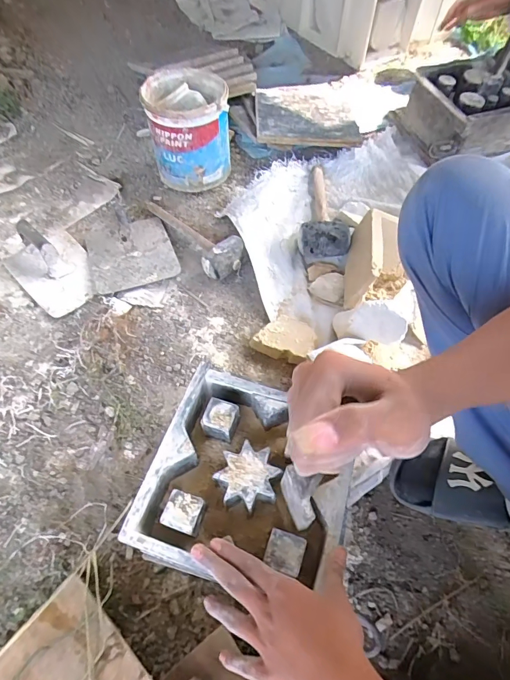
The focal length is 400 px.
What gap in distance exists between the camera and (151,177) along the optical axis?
3.180 ft

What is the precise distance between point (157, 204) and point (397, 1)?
876mm

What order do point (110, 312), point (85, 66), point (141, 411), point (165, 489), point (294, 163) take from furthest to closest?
point (85, 66)
point (294, 163)
point (110, 312)
point (141, 411)
point (165, 489)

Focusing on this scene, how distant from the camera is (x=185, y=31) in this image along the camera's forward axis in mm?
1275

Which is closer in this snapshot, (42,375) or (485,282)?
(485,282)

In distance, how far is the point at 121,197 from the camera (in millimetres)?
932

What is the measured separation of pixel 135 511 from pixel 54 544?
19.7 centimetres

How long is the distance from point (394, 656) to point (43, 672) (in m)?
0.404

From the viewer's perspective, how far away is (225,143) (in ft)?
2.867

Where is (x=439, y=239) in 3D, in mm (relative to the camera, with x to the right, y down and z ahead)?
(195, -106, 425)

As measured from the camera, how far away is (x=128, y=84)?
44.82 inches

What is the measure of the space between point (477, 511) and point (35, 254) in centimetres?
90.1

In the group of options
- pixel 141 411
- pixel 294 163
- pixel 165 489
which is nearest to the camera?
pixel 165 489

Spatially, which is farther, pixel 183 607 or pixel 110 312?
pixel 110 312

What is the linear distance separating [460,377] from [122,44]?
1441 mm

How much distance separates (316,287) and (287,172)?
321 mm

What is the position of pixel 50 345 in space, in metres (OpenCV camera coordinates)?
(-0.364, 0.010, 0.717)

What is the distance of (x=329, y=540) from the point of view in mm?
434

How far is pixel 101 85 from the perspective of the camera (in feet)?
3.846

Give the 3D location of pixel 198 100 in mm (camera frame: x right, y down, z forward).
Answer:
(-116, -496, 836)

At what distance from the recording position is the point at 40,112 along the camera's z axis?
1.110 metres

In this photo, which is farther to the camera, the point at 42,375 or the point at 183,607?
the point at 42,375

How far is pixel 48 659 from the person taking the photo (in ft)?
1.476
